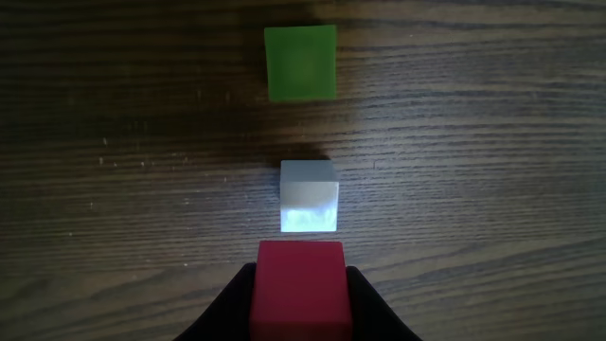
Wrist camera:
(1) Would the green cube at (299,46) need a longer hook than the red cube at (299,309) to pull it in to the camera?
Solution: yes
(2) For the red cube at (299,309) and the green cube at (299,46) to be equally far from the camera by moving only the green cube at (299,46), should the green cube at (299,46) go toward the camera or away from the camera?
Solution: toward the camera
